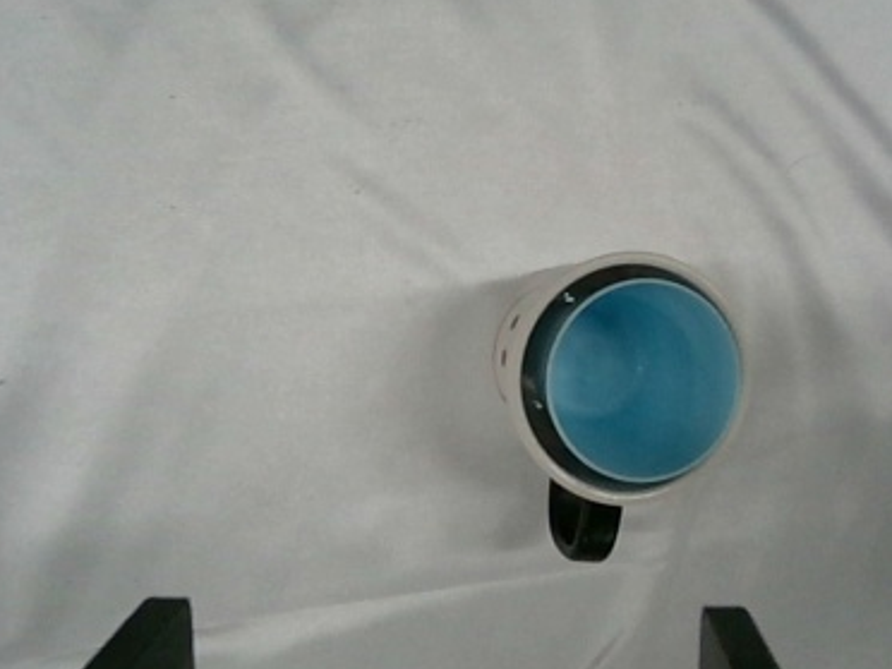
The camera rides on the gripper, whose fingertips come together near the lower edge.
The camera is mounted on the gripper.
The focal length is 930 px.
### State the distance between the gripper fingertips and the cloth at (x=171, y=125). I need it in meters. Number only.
0.302

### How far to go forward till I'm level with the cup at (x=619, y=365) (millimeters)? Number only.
259

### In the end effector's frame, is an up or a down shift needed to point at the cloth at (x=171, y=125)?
up

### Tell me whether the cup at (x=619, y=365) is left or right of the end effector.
right

